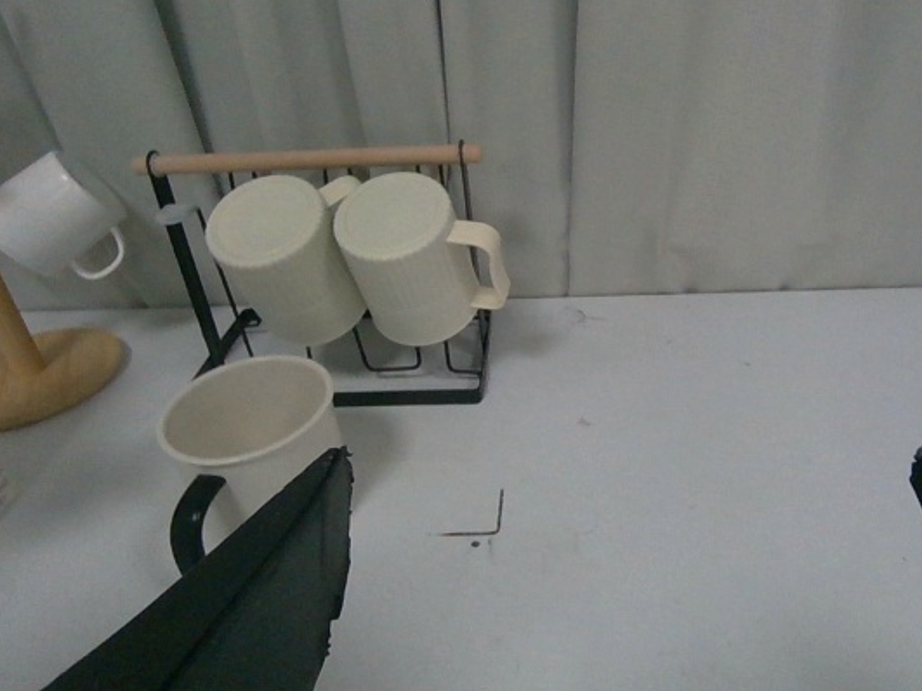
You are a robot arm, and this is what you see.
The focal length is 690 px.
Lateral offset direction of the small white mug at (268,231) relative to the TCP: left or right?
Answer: Left!
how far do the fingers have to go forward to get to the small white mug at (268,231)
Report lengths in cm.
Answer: The small white mug at (268,231): 31.3cm.
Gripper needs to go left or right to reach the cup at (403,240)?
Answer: Should be left.
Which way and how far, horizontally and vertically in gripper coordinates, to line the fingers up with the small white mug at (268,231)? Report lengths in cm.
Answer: You'd move 18.3cm to the left and 10.9cm down.
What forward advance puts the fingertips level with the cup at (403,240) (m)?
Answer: Roughly 0.307m ahead of the tips.
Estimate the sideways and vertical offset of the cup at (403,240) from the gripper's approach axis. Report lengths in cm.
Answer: Move the gripper 9.8cm to the left and 11.2cm down.
